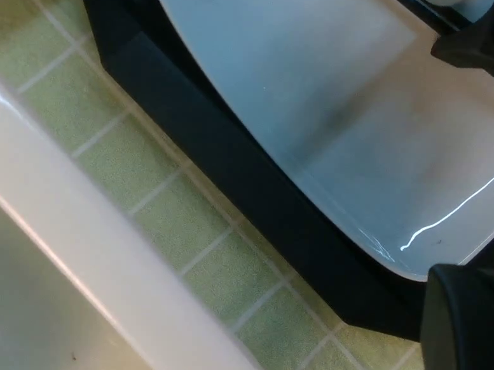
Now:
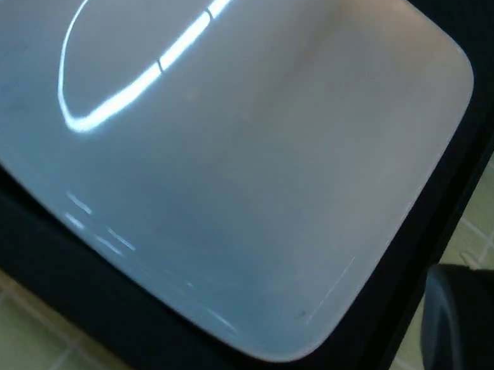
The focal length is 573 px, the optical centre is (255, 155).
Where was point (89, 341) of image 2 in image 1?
[247, 226]
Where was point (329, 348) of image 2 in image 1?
hidden
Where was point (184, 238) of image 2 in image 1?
[343, 150]
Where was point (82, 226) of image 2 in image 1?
[256, 124]
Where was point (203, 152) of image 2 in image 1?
[373, 68]
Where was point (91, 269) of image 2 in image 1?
[261, 166]
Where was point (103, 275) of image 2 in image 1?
[271, 173]
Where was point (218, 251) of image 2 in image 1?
[372, 168]
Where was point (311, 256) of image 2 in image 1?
[457, 188]
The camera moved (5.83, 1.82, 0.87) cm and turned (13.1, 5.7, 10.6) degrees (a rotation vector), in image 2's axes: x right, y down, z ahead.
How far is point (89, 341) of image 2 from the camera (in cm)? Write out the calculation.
Match in image 1: (247, 226)
Lens distortion: small
Corrected for the turn = (247, 226) rotated by (-13.1, -5.7, -10.6) degrees = (214, 371)
Shift in x = 214 - 89 = 125 px
Pixels from centre = 214 - 255 = -41 px
Depth = (focal length * move right - pixels from centre * move ahead) / shift = (573 * 5.83 - (-41) * 0.87) / 125 = (3340.59 - (-35.67)) / 125 = 3376.26 / 125 = 27.0 cm
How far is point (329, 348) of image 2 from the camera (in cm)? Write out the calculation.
Match in image 1: hidden, so can't triangulate
Depth ≈ 30.7 cm
